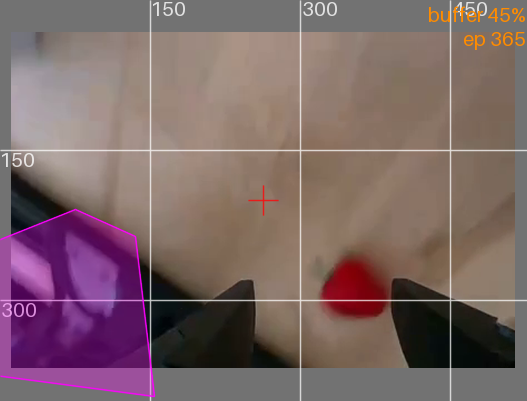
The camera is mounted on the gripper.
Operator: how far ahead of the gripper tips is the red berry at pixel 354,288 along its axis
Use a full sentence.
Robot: The red berry at pixel 354,288 lies ahead of the gripper tips, along the gripper axis, by 7.1 cm.
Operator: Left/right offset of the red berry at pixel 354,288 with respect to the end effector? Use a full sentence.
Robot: The side-to-side move that centers the gripper on the red berry at pixel 354,288 is 2.4 cm to the right.
